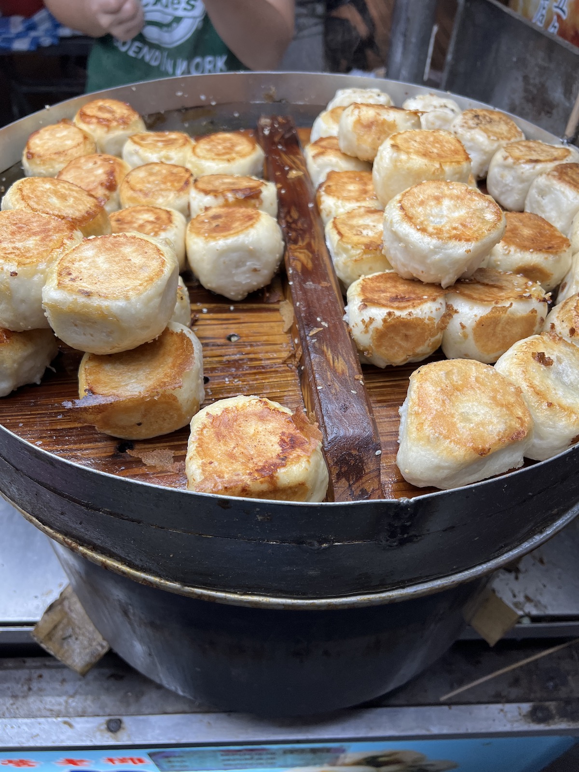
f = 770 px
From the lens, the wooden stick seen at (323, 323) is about 51 centimeters away.
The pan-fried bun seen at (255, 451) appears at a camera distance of 41 centimeters.
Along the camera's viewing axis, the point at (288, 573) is 40 centimeters out.
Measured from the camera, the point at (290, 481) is 40 centimeters away.
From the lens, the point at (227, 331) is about 54 centimeters away.
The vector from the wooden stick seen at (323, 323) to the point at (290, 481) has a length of 14 centimeters.
